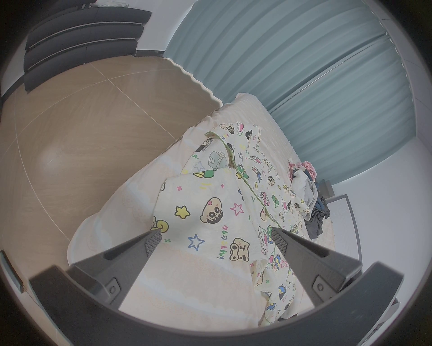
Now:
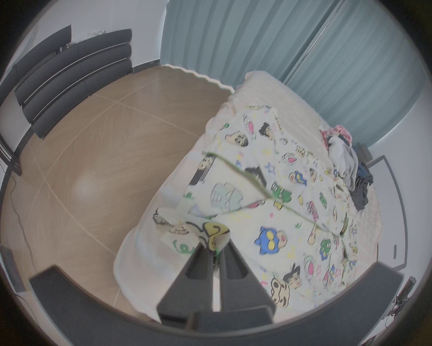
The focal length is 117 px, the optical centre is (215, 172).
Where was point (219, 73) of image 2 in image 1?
[214, 84]
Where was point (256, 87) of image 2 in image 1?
[242, 109]
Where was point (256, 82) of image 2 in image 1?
[243, 104]
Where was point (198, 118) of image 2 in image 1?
[181, 121]
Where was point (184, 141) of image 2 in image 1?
[160, 139]
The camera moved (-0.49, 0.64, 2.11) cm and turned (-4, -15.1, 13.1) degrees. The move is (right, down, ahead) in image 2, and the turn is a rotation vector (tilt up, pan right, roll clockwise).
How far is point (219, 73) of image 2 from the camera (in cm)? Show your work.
Match in image 1: (214, 84)
Lens distortion: too large to triangulate
Depth by eye ≈ 119.9 cm
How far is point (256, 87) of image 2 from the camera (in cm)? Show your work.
Match in image 1: (242, 109)
Lens distortion: too large to triangulate
Depth by eye ≈ 47.2 cm
